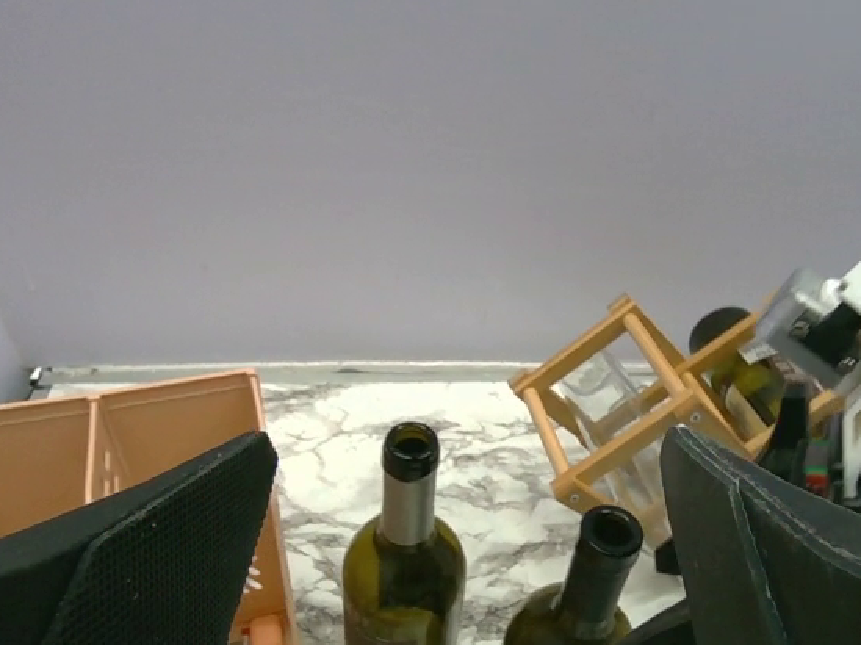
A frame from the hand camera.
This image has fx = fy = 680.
Input: My fingers vs the wine bottle at pixel (403, 575): how far apart, left to right? A rough figure will do. Answer in a sentence.
Output: I need to move sideways to line up with the wine bottle at pixel (403, 575), and the move is 45 mm to the left.
Input: How far must the jaws travel forward to reach the level of the wine bottle at pixel (403, 575)? A rough figure will do. Answer in a sentence.
Output: The gripper's remaining advance to be level with the wine bottle at pixel (403, 575) is 67 mm.
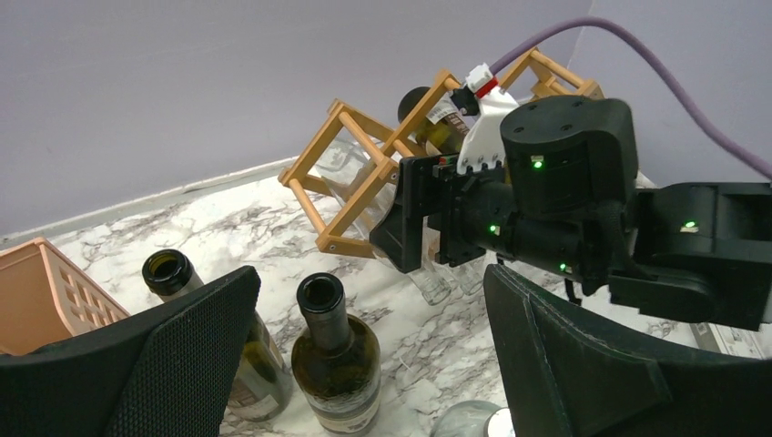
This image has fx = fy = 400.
Input: My fingers vs the dark wine bottle at pixel (443, 129): how far apart, left to right? A rough figure will do. Answer in a sentence.
Output: I need to move sideways to line up with the dark wine bottle at pixel (443, 129), and the move is 83 mm to the right.
Input: How far must the jaws travel forward to reach the level of the dark wine bottle at pixel (443, 129)? A rough figure will do. Answer in a sentence.
Output: The gripper's remaining advance to be level with the dark wine bottle at pixel (443, 129) is 354 mm.
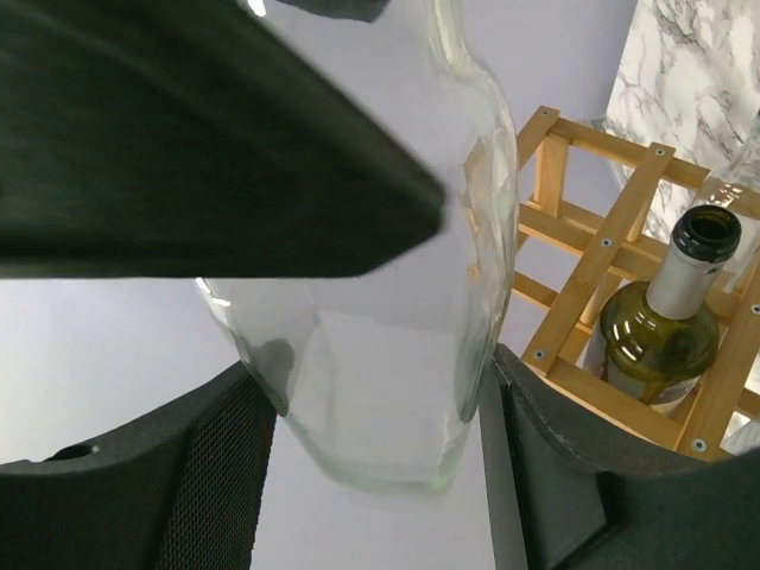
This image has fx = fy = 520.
Input: My fingers vs the wine rack at pixel (620, 254): how far apart, left to right? A rough figure will do. Answer in a sentence.
Output: I need to move sideways to line up with the wine rack at pixel (620, 254), and the move is 168 mm to the right.
Input: How far must the jaws travel forward to reach the level of the wine rack at pixel (620, 254)? A rough figure will do. Answer in a sentence.
Output: The gripper's remaining advance to be level with the wine rack at pixel (620, 254) is 181 mm.
